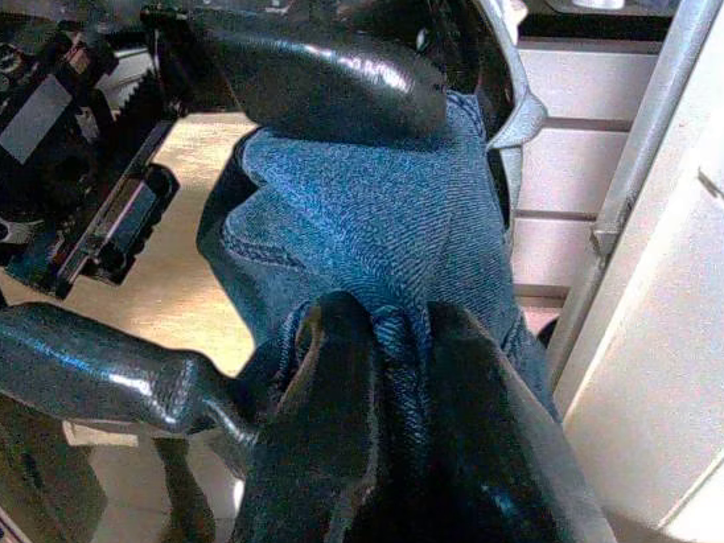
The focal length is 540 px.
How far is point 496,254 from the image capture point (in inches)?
4.71

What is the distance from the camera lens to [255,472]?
60mm

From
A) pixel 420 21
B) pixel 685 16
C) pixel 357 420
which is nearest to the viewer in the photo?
pixel 357 420

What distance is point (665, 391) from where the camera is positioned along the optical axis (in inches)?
11.92

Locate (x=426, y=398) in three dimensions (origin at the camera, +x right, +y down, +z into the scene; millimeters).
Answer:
(9, 17, 72)

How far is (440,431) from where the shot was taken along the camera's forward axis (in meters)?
0.065

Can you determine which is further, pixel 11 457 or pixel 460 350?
pixel 11 457

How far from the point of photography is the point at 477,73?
408mm

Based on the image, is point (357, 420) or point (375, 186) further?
point (375, 186)

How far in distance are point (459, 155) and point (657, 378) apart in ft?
0.855

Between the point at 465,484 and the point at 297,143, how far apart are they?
3.38 inches

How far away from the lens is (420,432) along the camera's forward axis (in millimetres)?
71

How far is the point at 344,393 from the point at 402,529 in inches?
0.70

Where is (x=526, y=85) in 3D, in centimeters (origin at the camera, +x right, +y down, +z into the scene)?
(13.0, -14.7, 42.7)

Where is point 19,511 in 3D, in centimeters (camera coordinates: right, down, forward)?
(-43.6, 30.6, 67.7)

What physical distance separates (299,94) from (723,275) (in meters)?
0.239

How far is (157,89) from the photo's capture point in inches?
5.94

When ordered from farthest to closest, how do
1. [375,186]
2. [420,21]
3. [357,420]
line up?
1. [420,21]
2. [375,186]
3. [357,420]

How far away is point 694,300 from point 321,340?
0.273 m

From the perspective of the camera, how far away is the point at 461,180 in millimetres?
112

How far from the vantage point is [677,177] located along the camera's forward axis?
29.4 centimetres

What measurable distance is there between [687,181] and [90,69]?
0.941 ft

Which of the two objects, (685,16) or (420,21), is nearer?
(685,16)
